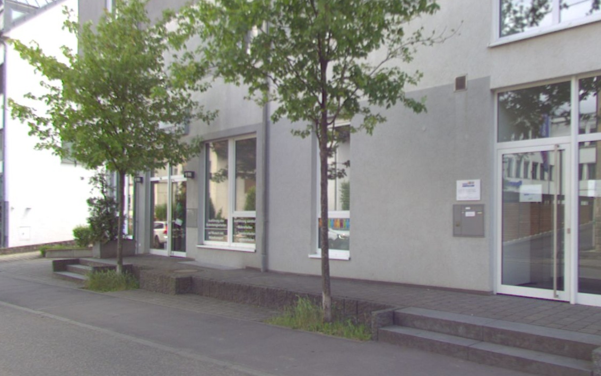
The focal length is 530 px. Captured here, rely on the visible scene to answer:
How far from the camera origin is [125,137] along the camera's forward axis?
11.5m

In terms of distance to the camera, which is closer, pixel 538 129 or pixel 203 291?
pixel 538 129

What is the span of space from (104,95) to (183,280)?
4173 mm

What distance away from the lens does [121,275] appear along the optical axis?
11902mm

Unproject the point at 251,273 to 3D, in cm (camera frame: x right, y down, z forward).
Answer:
(-103, 176, 1131)

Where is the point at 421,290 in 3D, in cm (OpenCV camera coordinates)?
(195, 159, 833)

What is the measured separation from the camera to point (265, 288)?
9056mm

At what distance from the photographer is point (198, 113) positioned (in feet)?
45.2

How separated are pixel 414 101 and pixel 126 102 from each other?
659 centimetres

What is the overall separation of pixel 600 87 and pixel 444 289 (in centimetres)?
449

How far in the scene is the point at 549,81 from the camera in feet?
23.5

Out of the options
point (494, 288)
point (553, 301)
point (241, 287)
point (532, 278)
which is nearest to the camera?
point (553, 301)

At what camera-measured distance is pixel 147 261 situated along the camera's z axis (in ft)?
45.5

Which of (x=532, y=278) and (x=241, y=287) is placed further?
(x=241, y=287)

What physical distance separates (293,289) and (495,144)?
388cm

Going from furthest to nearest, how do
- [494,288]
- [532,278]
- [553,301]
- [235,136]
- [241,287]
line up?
[235,136]
[241,287]
[532,278]
[494,288]
[553,301]

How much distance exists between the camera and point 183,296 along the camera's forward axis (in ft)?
34.6

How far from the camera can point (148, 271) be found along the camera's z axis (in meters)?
12.2

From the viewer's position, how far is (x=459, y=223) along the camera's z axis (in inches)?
313

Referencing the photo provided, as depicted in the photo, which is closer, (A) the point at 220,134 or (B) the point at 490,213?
(B) the point at 490,213

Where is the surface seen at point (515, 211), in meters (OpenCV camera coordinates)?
(3.35, 0.35, 8.03)

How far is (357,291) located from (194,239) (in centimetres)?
648

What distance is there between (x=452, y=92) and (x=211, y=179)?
7588 mm
